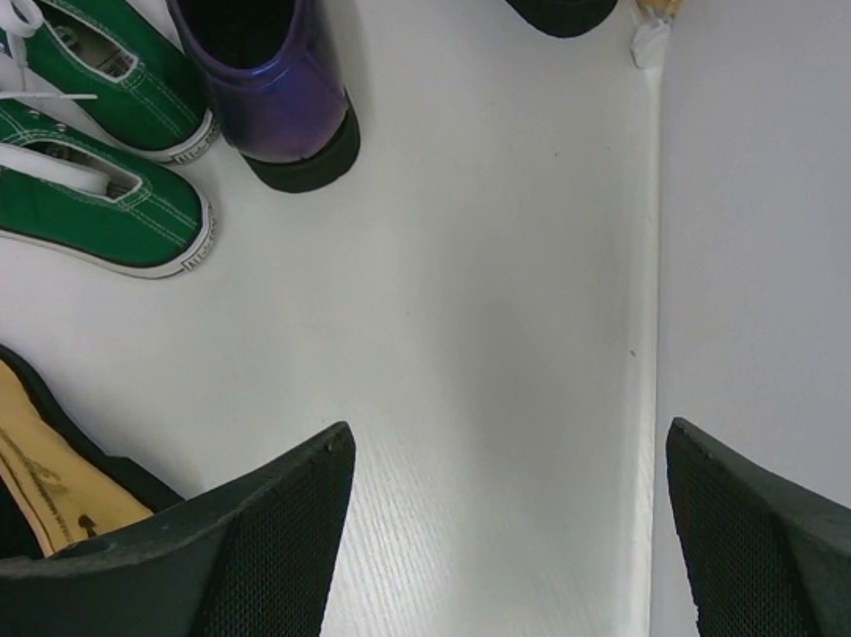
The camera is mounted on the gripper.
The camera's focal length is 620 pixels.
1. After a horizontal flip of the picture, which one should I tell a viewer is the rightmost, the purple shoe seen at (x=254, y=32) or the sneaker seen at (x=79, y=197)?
the sneaker
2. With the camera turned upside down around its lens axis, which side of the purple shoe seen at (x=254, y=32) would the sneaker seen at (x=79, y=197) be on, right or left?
right
